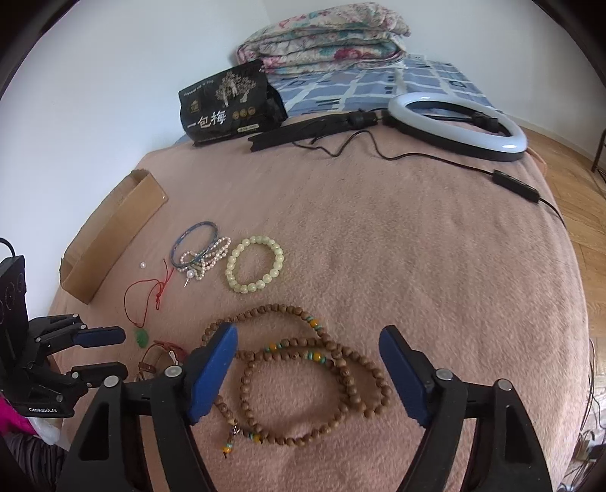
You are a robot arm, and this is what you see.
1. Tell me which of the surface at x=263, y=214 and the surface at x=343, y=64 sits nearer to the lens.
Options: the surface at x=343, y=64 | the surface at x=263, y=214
the surface at x=263, y=214
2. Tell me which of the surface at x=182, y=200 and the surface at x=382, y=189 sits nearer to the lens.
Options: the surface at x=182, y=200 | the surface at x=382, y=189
the surface at x=382, y=189
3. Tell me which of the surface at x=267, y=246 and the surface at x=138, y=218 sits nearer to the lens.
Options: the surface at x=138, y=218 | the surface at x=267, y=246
the surface at x=267, y=246
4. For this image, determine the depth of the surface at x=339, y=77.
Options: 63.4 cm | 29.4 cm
63.4 cm
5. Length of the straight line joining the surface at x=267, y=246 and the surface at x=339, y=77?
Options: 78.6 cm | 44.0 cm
78.6 cm
